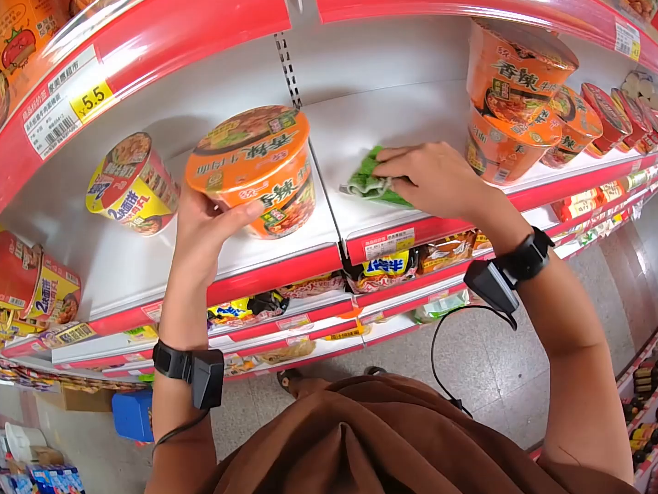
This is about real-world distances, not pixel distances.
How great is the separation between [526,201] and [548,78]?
220 mm

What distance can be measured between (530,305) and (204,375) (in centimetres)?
34.8

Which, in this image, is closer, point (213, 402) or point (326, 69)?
point (213, 402)

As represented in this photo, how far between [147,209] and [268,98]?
0.873ft

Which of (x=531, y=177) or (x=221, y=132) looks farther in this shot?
(x=531, y=177)

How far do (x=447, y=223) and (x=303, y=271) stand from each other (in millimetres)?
198

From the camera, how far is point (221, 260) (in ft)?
1.157

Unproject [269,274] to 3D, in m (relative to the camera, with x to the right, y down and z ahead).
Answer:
(-0.074, 0.034, 0.342)

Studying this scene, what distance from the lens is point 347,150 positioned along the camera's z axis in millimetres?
394

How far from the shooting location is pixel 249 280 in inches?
13.54

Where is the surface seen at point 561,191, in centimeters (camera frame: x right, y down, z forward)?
(38.4, -9.3, 34.3)

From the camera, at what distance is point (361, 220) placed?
1.130 feet

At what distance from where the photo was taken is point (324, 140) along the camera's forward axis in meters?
0.408

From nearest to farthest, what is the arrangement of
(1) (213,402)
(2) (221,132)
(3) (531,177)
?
(1) (213,402) → (2) (221,132) → (3) (531,177)

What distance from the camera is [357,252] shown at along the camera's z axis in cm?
34.8

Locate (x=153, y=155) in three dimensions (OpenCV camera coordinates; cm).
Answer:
(-26.2, -13.7, 34.7)

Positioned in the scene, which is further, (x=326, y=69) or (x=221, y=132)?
(x=326, y=69)

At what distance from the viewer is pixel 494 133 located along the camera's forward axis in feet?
0.898

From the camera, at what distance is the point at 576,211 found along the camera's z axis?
0.571 m

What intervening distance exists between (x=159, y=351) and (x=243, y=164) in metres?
0.215

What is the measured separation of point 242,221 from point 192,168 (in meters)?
0.084

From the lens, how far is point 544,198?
35.2 centimetres

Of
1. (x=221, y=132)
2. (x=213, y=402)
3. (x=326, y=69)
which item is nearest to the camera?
(x=213, y=402)
